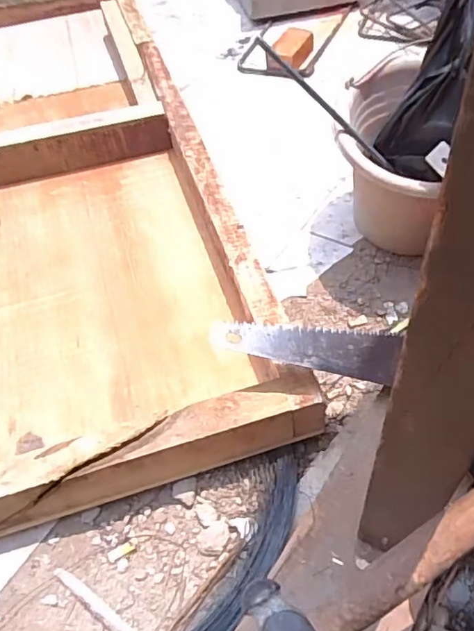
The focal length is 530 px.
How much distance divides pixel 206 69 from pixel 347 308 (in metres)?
0.675

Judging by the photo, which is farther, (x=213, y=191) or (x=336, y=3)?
(x=336, y=3)

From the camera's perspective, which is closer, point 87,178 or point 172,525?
point 172,525

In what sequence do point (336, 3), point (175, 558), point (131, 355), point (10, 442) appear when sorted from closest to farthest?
point (175, 558)
point (10, 442)
point (131, 355)
point (336, 3)

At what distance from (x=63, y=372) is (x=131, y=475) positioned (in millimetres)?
185

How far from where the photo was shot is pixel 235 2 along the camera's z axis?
4.368 feet

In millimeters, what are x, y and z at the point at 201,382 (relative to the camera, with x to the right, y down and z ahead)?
(-39, 79, 597)

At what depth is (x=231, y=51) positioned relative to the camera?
116.3 centimetres

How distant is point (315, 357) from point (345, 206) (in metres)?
0.388

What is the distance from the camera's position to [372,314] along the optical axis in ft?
2.239

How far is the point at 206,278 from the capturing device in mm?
710

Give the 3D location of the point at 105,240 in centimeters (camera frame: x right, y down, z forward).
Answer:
(-18.6, -10.3, 78.7)

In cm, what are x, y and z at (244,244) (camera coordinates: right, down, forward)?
(1.0, -8.3, 66.0)

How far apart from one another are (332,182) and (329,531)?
0.584m

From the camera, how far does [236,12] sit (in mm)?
1307

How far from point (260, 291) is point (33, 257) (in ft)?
1.159

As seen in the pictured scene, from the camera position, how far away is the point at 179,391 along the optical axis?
0.589 meters

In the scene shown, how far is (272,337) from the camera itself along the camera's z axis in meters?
0.501

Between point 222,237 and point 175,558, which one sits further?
point 222,237

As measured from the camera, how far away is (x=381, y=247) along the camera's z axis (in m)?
0.745

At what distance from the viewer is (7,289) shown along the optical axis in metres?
0.728

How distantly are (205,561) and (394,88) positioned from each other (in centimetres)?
64.5

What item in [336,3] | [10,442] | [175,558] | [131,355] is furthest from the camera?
[336,3]
